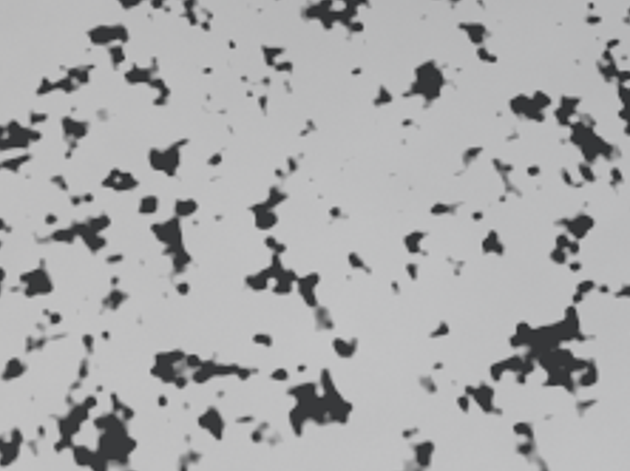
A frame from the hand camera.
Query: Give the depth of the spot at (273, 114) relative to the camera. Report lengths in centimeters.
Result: 21.3 centimeters, roughly.
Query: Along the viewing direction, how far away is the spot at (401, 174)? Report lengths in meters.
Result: Close to 0.209 meters.
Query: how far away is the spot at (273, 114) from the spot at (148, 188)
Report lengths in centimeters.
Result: Roughly 3.5 centimeters in a straight line.
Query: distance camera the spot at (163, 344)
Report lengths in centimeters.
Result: Roughly 19.3 centimeters.
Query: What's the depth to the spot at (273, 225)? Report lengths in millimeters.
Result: Estimated at 203 millimeters.
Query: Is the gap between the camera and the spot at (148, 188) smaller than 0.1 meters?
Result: no
